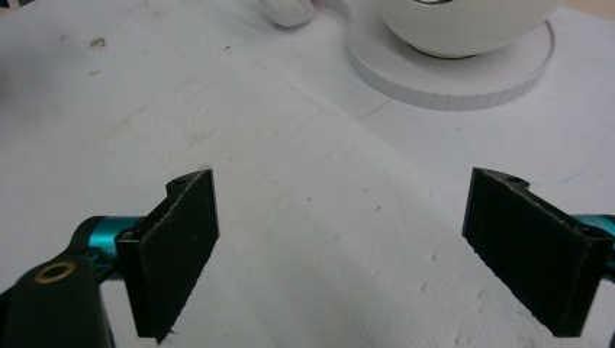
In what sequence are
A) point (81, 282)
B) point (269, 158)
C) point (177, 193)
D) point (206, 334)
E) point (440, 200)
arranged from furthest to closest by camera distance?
point (269, 158) > point (440, 200) > point (206, 334) > point (177, 193) > point (81, 282)

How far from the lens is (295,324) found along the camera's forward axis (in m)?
0.165

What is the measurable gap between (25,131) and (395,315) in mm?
333

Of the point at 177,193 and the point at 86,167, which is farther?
the point at 86,167

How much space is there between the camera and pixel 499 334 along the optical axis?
6.07 inches

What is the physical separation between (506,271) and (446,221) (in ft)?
0.358

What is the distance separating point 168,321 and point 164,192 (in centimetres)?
16.2

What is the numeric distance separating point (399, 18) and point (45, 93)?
1.086 feet

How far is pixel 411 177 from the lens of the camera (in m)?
0.208

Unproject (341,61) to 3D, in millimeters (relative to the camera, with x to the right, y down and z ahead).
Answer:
(31, -100, 280)

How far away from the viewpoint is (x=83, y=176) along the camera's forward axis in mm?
236

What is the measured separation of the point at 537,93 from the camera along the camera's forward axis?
0.238 metres

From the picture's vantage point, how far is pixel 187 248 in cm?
8.1

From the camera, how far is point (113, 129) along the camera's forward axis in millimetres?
262

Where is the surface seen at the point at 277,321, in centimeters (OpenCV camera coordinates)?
(-1.5, 7.8, 16.6)

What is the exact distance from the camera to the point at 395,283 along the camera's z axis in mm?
172

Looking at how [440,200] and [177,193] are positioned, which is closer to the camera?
[177,193]

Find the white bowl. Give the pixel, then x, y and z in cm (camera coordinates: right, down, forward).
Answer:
(456, 23), at (9.5, -9.6, 20.0)
